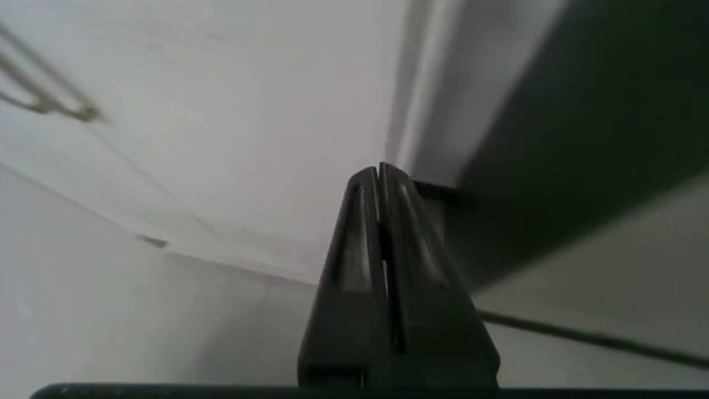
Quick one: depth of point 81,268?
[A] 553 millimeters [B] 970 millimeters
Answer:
B
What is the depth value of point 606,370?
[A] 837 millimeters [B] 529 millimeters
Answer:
A
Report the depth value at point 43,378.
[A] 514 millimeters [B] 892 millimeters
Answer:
B
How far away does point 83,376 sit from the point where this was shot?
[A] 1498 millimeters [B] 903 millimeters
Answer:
B
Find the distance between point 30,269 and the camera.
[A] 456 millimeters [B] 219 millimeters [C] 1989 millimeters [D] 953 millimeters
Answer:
D
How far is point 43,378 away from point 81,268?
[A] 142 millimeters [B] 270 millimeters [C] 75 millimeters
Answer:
B
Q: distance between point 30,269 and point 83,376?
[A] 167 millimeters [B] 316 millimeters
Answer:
B
